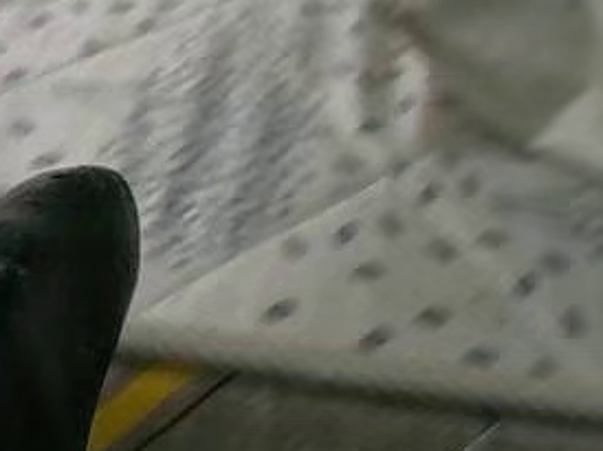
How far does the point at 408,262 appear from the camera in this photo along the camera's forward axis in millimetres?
260

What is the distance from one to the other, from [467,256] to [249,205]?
2.64 inches

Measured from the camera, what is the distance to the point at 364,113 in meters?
0.30

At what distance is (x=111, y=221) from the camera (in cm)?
9.6

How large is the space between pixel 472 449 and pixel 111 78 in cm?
16.9

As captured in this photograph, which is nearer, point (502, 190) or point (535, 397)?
point (535, 397)

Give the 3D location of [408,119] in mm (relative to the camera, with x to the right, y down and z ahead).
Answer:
(36, -35, 294)

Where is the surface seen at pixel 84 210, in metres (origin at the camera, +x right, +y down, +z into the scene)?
(-0.021, -0.002, 0.090)

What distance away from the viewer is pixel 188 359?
0.24 m

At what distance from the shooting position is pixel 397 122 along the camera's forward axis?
0.966 ft

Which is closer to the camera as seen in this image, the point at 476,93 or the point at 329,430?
the point at 329,430

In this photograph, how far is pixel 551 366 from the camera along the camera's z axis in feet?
0.79

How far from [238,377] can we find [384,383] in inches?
1.52

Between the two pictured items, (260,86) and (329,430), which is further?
(260,86)

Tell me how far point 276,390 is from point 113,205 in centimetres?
15.2

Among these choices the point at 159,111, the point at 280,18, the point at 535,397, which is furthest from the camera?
the point at 280,18

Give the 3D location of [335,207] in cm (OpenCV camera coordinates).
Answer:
(1.1, -0.5, 27.2)

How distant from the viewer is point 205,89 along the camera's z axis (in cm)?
30.3

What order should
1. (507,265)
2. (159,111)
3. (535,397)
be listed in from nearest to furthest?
(535,397), (507,265), (159,111)

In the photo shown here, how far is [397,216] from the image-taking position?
0.885ft

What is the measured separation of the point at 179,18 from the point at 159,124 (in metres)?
0.05

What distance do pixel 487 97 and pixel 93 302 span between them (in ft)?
0.68

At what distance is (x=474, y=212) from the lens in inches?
10.67
